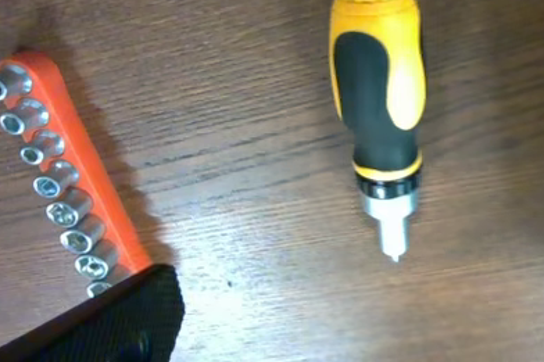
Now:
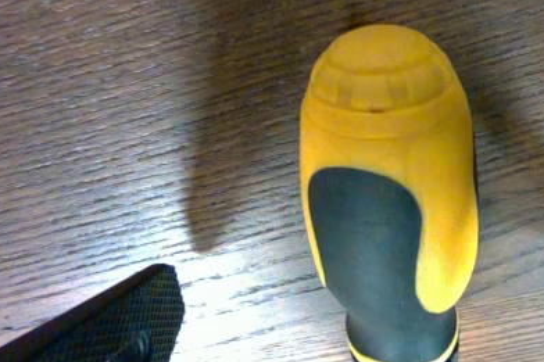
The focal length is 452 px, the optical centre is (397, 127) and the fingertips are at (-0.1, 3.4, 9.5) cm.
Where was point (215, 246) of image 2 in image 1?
[277, 110]
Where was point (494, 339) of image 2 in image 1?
[452, 192]
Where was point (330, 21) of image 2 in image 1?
out of view
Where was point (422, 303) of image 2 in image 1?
[392, 119]
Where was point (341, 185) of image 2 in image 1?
[349, 40]
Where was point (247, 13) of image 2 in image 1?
out of view
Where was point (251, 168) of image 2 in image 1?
[301, 59]
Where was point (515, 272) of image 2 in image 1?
[463, 141]
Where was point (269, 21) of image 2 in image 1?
out of view
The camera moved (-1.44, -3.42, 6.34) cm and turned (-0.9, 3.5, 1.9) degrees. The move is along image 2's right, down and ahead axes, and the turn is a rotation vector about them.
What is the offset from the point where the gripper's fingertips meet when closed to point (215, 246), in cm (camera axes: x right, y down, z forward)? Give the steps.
Match in image 1: (277, 110)
Lens distortion: small
With the camera's turn undone = (277, 110) rotated by (0.9, -3.5, -1.9) degrees = (246, 107)
Parallax in y = 107 − 246 = -139 px
Pixels from centre = 107 − 127 = -20 px
Depth = (focal length × move down − pixels from centre × move ahead) ÷ parallax = (452 × (-3.42) − (-20) × 6.34) ÷ (-139) = (-1545.84 − (-126.8)) ÷ (-139) = -1419.04 ÷ (-139) = 10.2 cm
Right of the camera = (x − centre x) × depth ÷ focal length = (215 − 397) × 10.2 ÷ 452 = -4.1 cm
Down from the camera = (y − centre y) × depth ÷ focal length = (246 − 127) × 10.2 ÷ 452 = 2.7 cm
From the fingertips = (right, down, depth) − fingertips = (-4.1, 2.7, 10.2) − (-0.1, 3.4, 9.5) = (-4.0, -0.7, 0.7) cm
Between the fingers? maybe
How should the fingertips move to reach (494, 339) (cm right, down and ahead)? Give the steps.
Match in image 1: (452, 192)
Lens distortion: small
With the camera's turn undone = (452, 192) rotated by (0.9, -3.5, -1.9) degrees = (426, 183)
Parallax in y = 183 − 339 = -156 px
Pixels from centre = 183 − 127 = 56 px
Depth = (focal length × move down − pixels from centre × move ahead) ÷ parallax = (452 × (-3.42) − 56 × 6.34) ÷ (-156) = (-1545.84 − 355.04) ÷ (-156) = -1900.88 ÷ (-156) = 12.2 cm
Right of the camera = (x − centre x) × depth ÷ focal length = (494 − 397) × 12.2 ÷ 452 = 2.6 cm
Down from the camera = (y − centre y) × depth ÷ focal length = (339 − 127) × 12.2 ÷ 452 = 5.7 cm
From the fingertips = (right, down, depth) − fingertips = (2.6, 5.7, 12.2) − (-0.1, 3.4, 9.5) = (2.7, 2.3, 2.7) cm
Between the fingers? no
